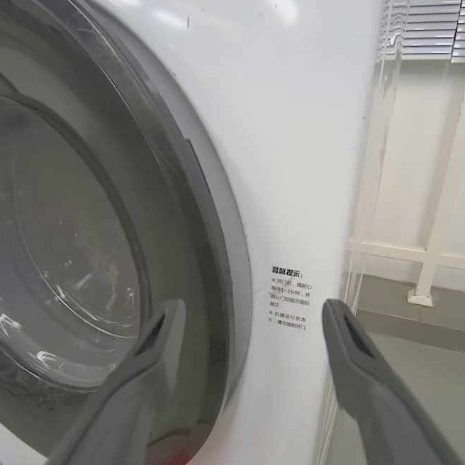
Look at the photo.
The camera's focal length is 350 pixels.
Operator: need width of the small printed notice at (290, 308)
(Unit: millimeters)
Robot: Around 30 mm
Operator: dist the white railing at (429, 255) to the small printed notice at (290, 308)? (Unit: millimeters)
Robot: Around 919 mm
